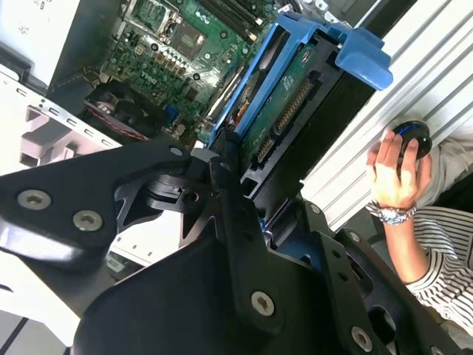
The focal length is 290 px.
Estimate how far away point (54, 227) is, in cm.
6.2
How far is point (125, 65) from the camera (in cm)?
45.5
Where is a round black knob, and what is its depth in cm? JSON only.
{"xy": [411, 129], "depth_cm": 47.0}
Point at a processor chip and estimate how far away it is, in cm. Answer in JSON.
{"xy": [188, 41], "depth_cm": 43.0}
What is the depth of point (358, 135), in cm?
51.8
